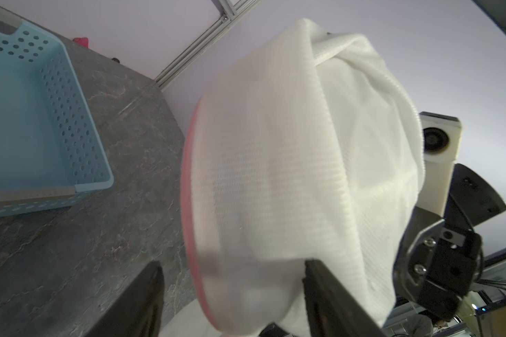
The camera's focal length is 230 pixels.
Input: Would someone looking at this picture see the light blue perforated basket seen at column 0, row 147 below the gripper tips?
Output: no
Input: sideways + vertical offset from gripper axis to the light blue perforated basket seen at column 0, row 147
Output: left by 0.324 m, down by 0.066 m
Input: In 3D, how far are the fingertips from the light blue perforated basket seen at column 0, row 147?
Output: 0.399 m
